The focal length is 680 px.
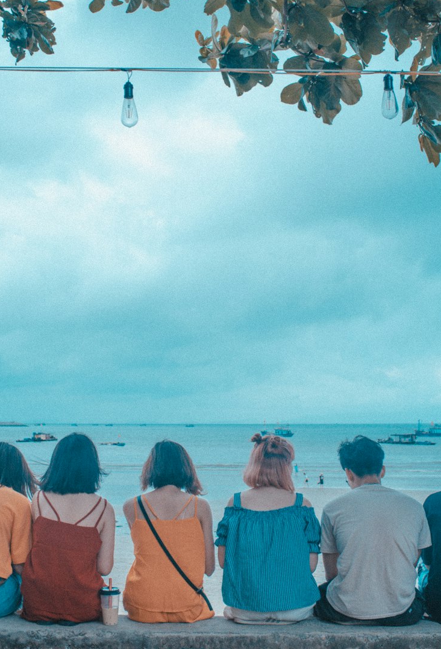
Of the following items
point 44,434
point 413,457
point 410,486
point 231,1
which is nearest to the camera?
point 231,1

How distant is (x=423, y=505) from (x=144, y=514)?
1281mm

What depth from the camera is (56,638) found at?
285 cm

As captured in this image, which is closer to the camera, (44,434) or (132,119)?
(132,119)

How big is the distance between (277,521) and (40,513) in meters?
1.03

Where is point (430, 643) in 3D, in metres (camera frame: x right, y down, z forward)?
(0.85, 1.28, 2.81)

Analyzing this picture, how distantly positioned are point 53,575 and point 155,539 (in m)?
0.44

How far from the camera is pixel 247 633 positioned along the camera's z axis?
9.31 feet

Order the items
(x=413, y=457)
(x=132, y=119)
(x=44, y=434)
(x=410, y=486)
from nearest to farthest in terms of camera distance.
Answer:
(x=132, y=119) → (x=410, y=486) → (x=413, y=457) → (x=44, y=434)

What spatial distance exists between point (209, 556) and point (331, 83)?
2124mm

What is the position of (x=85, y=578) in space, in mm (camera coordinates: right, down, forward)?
(-572, 1075, 2966)

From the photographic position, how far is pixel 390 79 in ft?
8.91

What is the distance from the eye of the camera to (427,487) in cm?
2558

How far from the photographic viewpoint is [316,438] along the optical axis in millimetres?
69370

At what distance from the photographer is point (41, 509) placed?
3.04 meters

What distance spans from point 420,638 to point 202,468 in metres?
32.5

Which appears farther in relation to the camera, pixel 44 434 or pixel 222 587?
pixel 44 434

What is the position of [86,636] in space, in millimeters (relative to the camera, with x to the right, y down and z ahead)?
(-542, 1262, 2849)

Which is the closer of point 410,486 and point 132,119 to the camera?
point 132,119

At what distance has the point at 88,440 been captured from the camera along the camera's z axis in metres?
3.01

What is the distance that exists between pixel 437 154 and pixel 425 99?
0.27 meters

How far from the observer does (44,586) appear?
9.69 feet

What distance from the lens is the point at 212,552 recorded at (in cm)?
312
